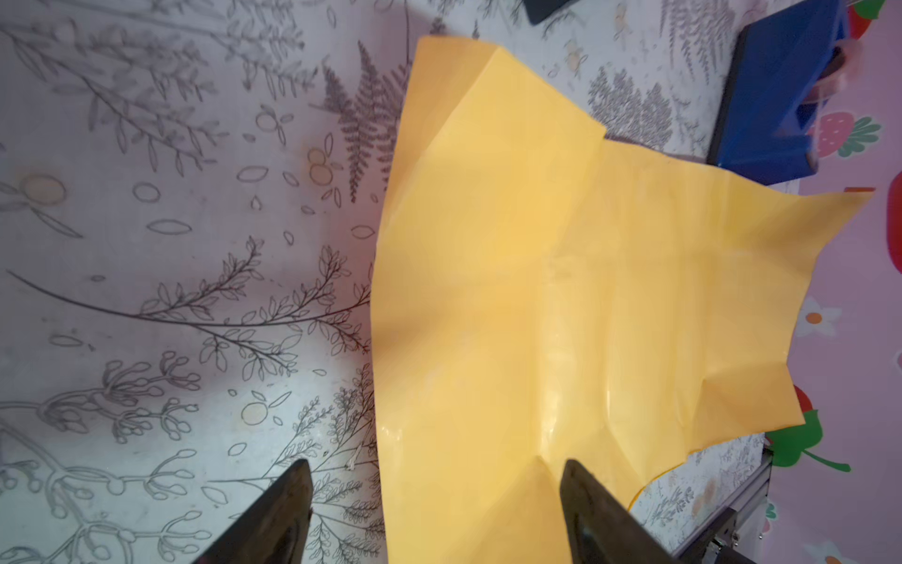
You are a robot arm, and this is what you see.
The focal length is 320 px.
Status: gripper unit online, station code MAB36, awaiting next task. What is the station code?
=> The station code is MAB36.
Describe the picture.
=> A creased yellow sheet lies on a white surface patterned with dark plant sprigs, with black gripper fingers at the bottom, a blue object at the upper right and a pink patterned surface beyond.
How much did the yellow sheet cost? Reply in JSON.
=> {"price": null, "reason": "can't tell from the photo"}
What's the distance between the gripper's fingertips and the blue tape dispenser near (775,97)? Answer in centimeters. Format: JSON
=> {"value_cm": 42.7}
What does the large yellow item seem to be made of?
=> Creased paper
